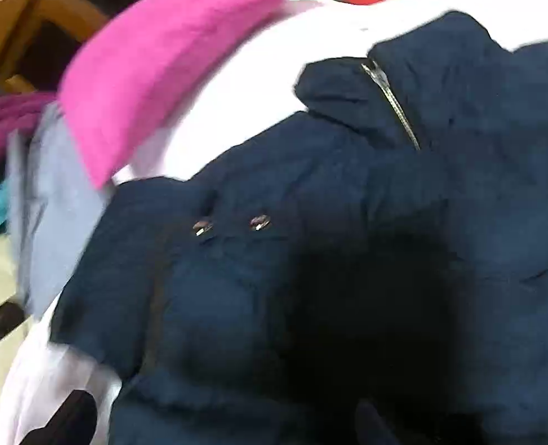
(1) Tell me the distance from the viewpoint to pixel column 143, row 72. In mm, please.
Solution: Around 367 mm
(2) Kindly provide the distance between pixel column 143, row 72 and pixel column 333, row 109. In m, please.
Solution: Around 0.249 m
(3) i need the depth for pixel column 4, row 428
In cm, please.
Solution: Around 36.2 cm
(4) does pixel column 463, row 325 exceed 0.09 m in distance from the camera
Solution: Yes
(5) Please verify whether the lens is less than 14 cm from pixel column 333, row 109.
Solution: No
